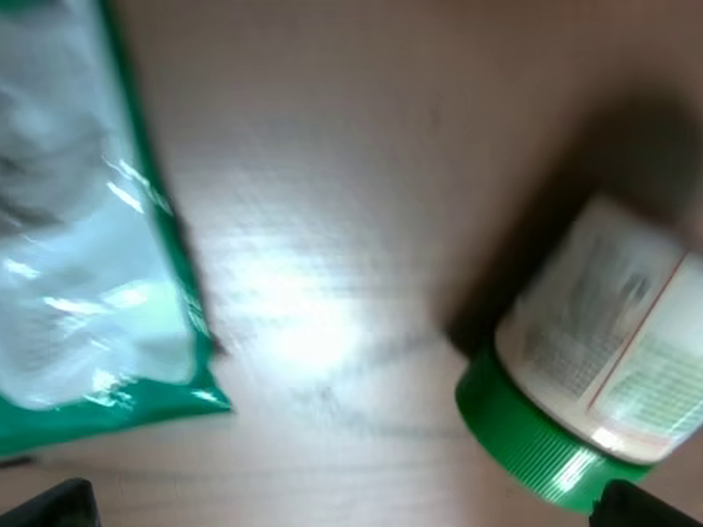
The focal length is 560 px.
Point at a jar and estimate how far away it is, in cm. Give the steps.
Location: (641, 330)
Edge pixels: (525, 485), (702, 255)
Apparent span = sqrt((702 - 525)^2 + (485 - 255)^2) = 290 px
Physical span: about 8.2 cm
Distance from the camera = focal length * physical span / apparent span = 560 * 8.2 / 290 = 15.8 cm
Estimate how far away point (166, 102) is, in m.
0.149
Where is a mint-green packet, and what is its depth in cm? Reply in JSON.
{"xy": [0, 336], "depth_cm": 15.7}
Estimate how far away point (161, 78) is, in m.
0.146
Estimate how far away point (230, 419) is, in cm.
21.4
